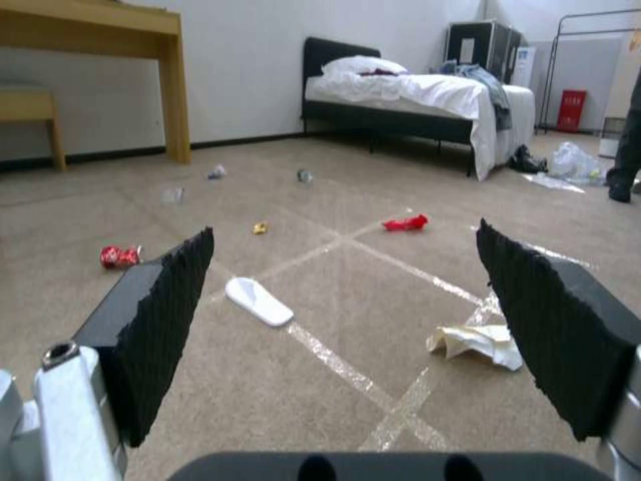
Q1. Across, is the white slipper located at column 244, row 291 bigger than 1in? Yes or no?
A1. yes

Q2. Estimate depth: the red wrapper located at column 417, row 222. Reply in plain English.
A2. I'd say 62.5in.

